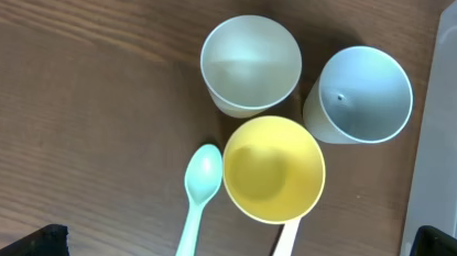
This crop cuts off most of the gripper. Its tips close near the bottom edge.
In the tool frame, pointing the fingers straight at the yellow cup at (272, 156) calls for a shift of 3.6 centimeters to the right and 10.7 centimeters down.
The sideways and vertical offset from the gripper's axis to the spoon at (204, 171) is 2.7 centimeters to the left and 11.5 centimeters down.
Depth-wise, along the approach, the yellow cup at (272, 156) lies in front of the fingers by 21.5 centimeters.
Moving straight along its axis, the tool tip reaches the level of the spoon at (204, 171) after 20.2 centimeters.
